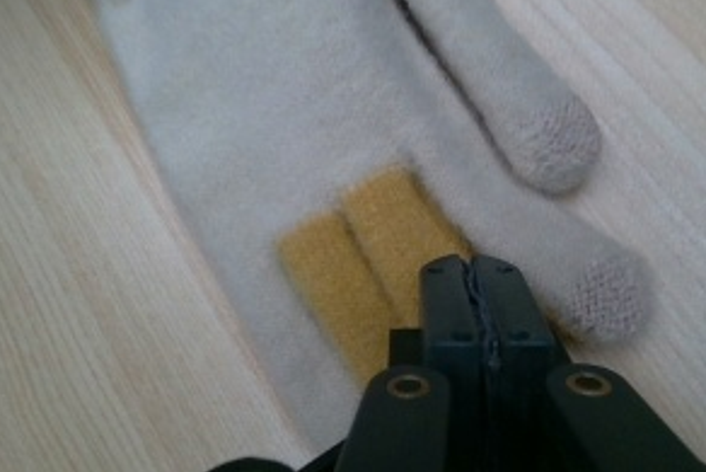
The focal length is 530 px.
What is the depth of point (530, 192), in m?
0.113
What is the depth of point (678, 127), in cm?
12.3
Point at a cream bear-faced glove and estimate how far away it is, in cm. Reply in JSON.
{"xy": [308, 76], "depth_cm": 13.1}
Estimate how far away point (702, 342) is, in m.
0.114
